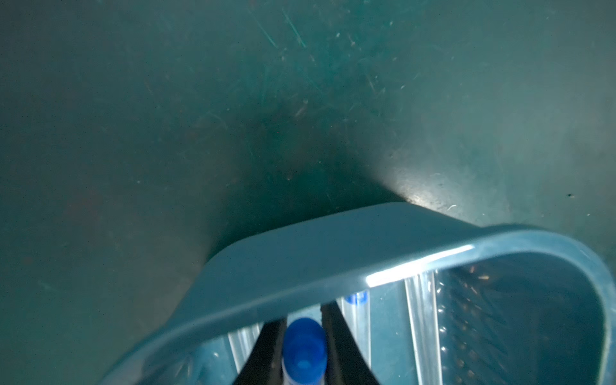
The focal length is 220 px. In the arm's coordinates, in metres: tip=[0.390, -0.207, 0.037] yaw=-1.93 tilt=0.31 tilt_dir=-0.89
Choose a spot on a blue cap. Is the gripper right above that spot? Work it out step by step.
Blue cap: pixel (304, 344)
Spot straight below the gripper: (305, 307)
Error right in the picture ≈ -0.004 m
Error up in the picture ≈ 0.004 m
Picture right, in the arm's axes = (cos(yaw), sin(yaw)) = (cos(-1.93), sin(-1.93)) = (-0.352, -0.936)
Picture up, in the arm's axes = (-sin(yaw), cos(yaw)) = (0.936, -0.352)
Move = error right × picture right + error up × picture up = -0.004 × (-0.352, -0.936) + 0.004 × (0.936, -0.352) = (0.005, 0.002) m
Target = tip + move = (0.390, -0.207) + (0.005, 0.002) = (0.395, -0.205) m
Length of the move = √(0.005² + 0.002²) = 0.005 m
Lined up (within 0.02 m)? 0.005 < 0.02, so yes
